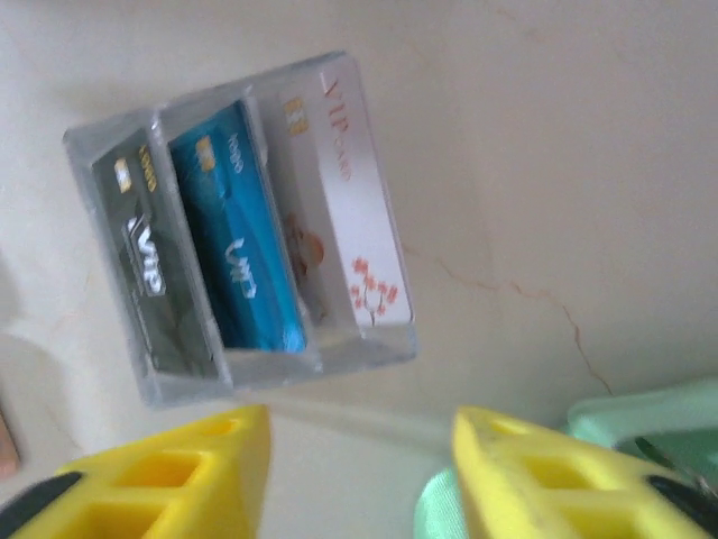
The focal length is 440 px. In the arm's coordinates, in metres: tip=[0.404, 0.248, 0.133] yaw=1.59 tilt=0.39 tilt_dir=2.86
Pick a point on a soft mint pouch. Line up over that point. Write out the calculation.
Soft mint pouch: at (645, 421)
Spot straight below the gripper: (340, 347)
Offset right in the image ≈ 0.126 m
Offset up in the image ≈ -0.037 m
Image right, in the arm's axes = (cos(yaw), sin(yaw)) = (cos(1.59), sin(1.59)) = (-0.019, 1.000)
Image up, in the arm's axes = (-sin(yaw), cos(yaw)) = (-1.000, -0.019)
Move = offset right × image right + offset up × image up = 0.126 × (-0.019, 1.000) + (-0.037) × (-1.000, -0.019) = (0.035, 0.127) m
Goal = tip + move = (0.404, 0.248) + (0.035, 0.127) = (0.439, 0.375) m
Length of the move = √(0.035² + 0.127²) = 0.132 m
Lined up before the move (within 0.02 m)? 0.132 ≥ 0.02, so no
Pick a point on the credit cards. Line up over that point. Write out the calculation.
Credit cards: at (238, 267)
Spot straight below the gripper: (340, 347)
Offset right in the image ≈ -0.036 m
Offset up in the image ≈ 0.028 m
Image right, in the arm's axes = (cos(yaw), sin(yaw)) = (cos(1.59), sin(1.59)) = (-0.019, 1.000)
Image up, in the arm's axes = (-sin(yaw), cos(yaw)) = (-1.000, -0.019)
Move = offset right × image right + offset up × image up = -0.036 × (-0.019, 1.000) + 0.028 × (-1.000, -0.019) = (-0.027, -0.037) m
Goal = tip + move = (0.404, 0.248) + (-0.027, -0.037) = (0.377, 0.211) m
Length of the move = √((-0.027)² + (-0.037)²) = 0.046 m
Lined up before the move (within 0.02 m)? 0.046 ≥ 0.02, so no
